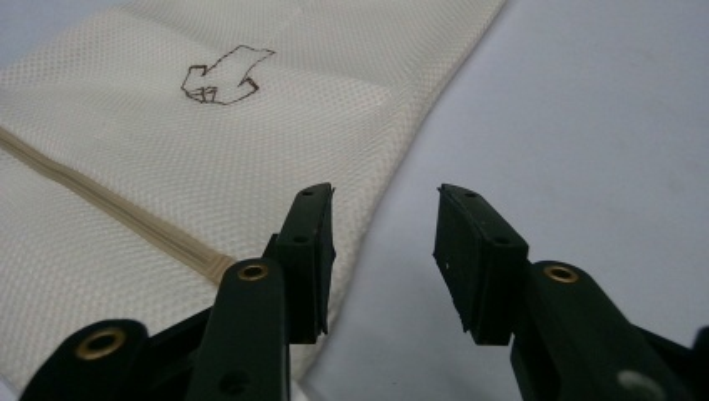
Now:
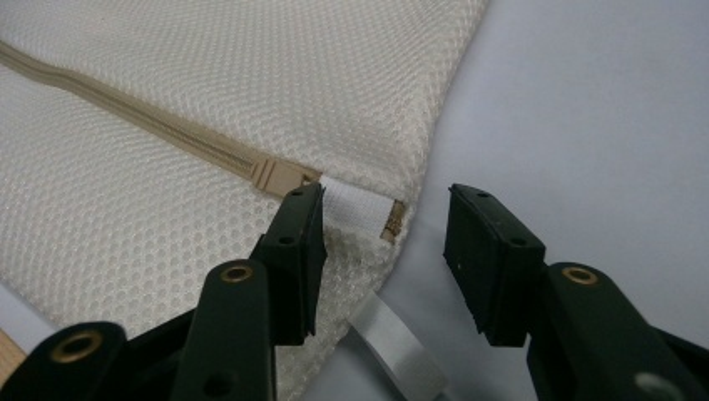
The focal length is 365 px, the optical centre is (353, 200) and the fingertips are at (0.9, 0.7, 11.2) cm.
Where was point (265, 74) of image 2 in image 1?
[230, 185]
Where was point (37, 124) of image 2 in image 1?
[35, 216]
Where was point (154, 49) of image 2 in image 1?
[143, 156]
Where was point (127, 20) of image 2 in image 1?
[124, 127]
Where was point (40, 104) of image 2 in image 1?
[41, 197]
